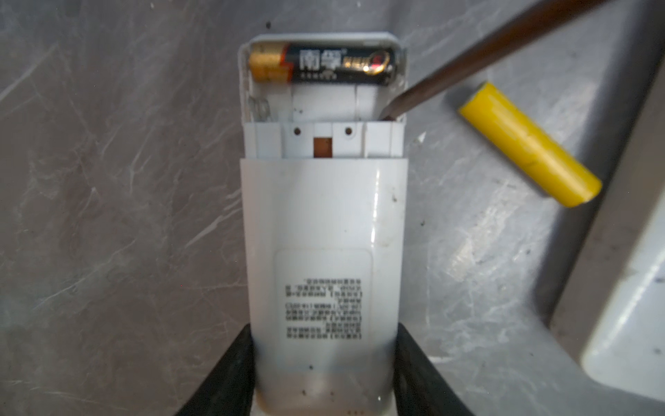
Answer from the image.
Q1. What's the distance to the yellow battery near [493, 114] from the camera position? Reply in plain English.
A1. From the viewpoint of this photo, the yellow battery near [493, 114] is 68 millimeters away.

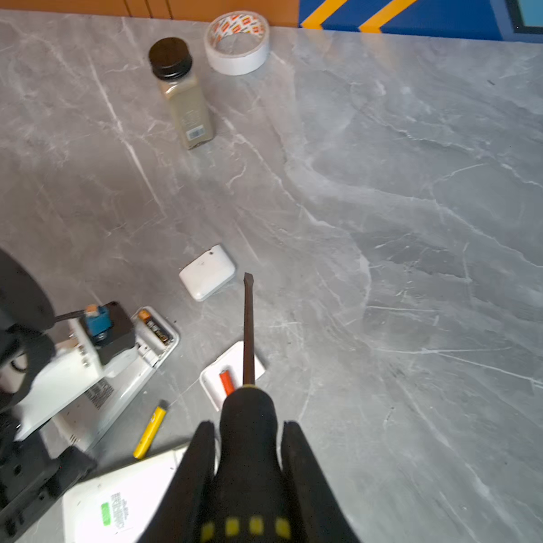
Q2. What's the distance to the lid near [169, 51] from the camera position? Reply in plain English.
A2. From the viewpoint of this photo, the lid near [169, 51] is 304 millimeters away.

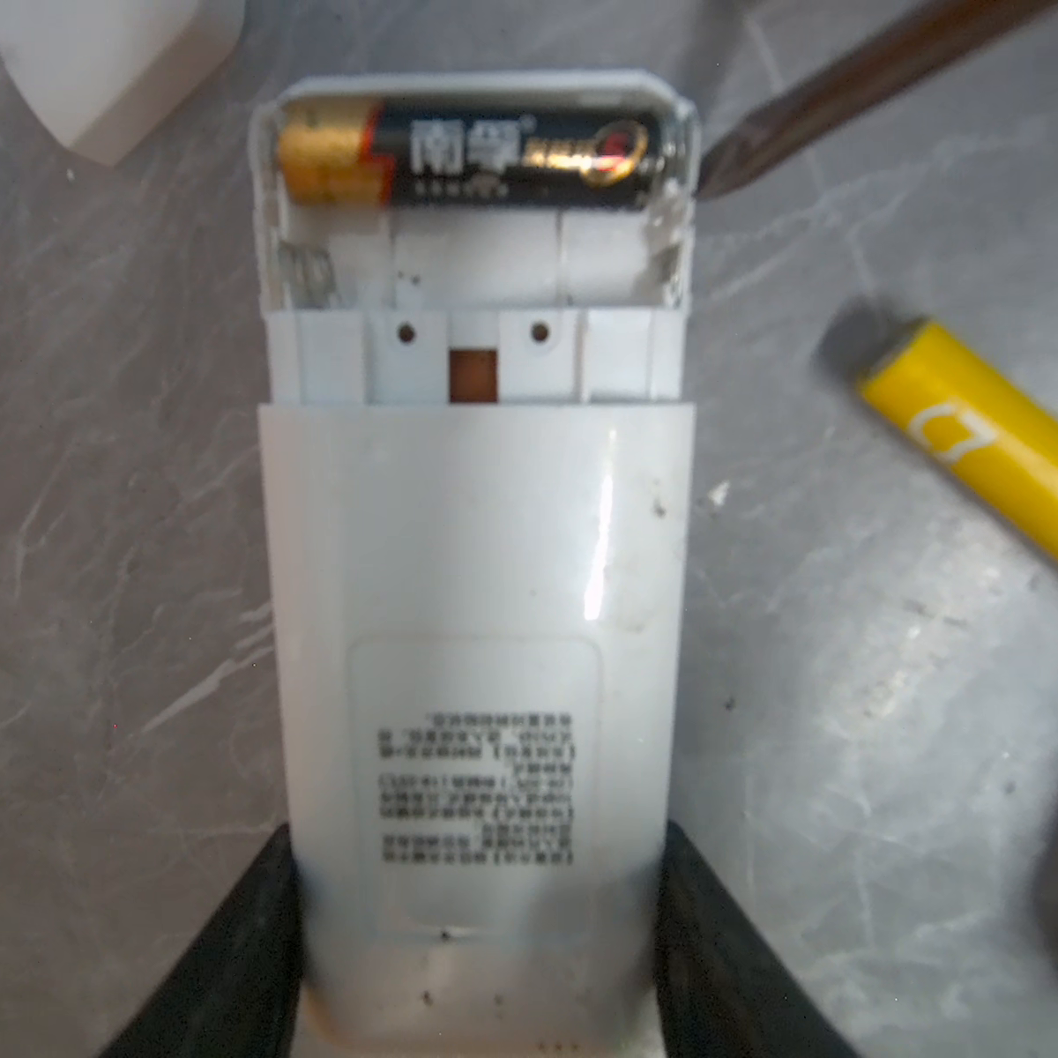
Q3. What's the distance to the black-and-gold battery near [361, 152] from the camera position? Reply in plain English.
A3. From the viewpoint of this photo, the black-and-gold battery near [361, 152] is 66 millimeters away.

